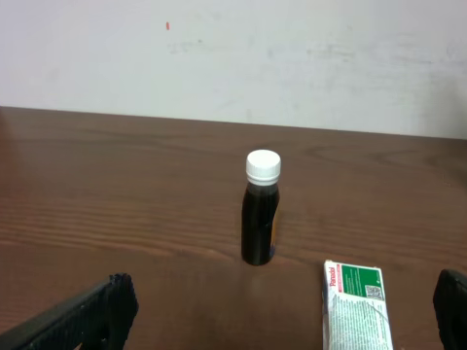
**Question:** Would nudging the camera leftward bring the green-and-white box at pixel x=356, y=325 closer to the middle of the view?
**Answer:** No.

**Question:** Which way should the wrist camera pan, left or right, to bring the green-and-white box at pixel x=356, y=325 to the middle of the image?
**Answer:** Right.

